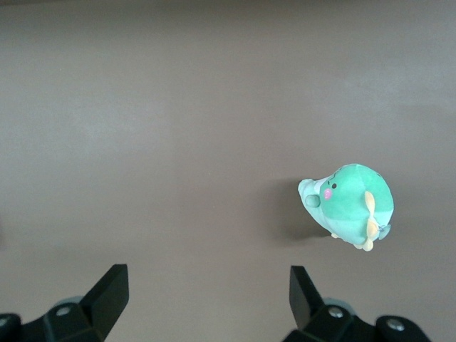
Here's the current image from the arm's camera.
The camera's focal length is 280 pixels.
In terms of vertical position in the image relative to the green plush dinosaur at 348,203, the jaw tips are further down.
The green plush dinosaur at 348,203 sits 300 millimetres from the gripper's fingertips.
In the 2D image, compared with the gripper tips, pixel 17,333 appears lower.
